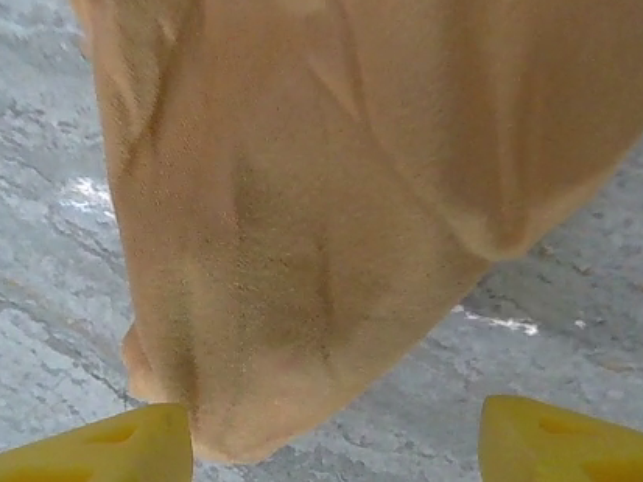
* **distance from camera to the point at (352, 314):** 0.11 m
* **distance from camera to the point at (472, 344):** 0.12 m
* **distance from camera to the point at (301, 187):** 0.10 m
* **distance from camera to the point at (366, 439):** 0.13 m
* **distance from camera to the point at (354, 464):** 0.13 m
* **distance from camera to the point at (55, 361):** 0.14 m
